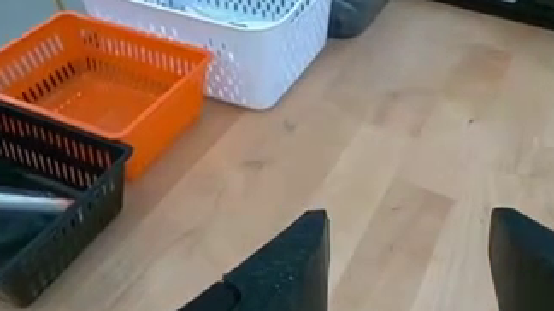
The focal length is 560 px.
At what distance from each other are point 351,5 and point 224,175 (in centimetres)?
22.1

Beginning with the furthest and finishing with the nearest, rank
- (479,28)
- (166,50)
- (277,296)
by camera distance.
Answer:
(479,28), (166,50), (277,296)

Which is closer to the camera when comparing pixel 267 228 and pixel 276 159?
pixel 267 228

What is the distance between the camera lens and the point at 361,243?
1.205 feet

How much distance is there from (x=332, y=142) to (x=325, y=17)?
135 mm

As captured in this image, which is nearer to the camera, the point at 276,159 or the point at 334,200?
the point at 334,200

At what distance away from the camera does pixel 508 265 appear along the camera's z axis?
0.297ft

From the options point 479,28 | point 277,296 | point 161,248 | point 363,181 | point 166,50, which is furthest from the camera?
point 479,28

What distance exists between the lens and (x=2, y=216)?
1.321ft

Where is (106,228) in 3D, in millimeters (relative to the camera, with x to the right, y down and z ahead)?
(-112, 48, 392)

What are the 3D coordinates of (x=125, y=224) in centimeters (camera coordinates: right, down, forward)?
(-10.0, 4.6, 39.3)

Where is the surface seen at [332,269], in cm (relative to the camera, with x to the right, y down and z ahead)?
(3.6, 7.2, 35.6)

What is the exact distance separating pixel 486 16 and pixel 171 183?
1.267 feet

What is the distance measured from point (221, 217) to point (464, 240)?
0.166 meters

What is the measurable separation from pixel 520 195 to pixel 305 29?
0.722 ft

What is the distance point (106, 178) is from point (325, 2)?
0.254 metres

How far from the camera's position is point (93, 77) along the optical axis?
20.07 inches

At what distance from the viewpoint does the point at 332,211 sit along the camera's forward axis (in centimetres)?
39.0

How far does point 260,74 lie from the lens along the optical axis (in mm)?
441

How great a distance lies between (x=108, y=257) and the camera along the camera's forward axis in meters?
0.374

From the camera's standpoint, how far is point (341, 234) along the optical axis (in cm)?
37.4

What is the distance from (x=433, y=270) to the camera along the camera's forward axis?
348 millimetres

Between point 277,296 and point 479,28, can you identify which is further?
point 479,28
